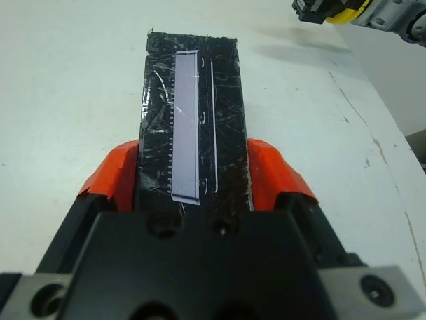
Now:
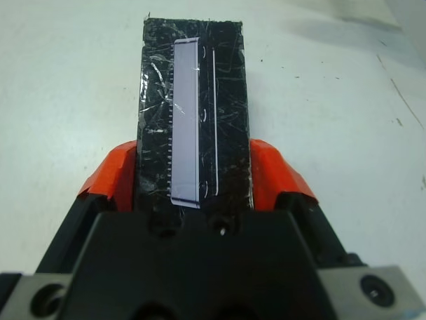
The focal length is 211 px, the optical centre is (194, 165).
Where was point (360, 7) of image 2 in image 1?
[317, 36]
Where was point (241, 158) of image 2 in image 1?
moved
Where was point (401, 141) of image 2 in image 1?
[347, 132]
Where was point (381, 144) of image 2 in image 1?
[330, 134]
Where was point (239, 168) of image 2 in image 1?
moved
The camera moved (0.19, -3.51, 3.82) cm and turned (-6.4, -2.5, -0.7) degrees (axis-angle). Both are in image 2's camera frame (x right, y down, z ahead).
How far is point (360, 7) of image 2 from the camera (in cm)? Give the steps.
Same point in image 1: (317, 36)
Lens distortion: too large to triangulate
Estimated depth ≈ 24.3 cm
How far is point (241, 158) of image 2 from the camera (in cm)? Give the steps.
Same point in image 1: it moved, so can't triangulate
Estimated depth ≈ 10.8 cm
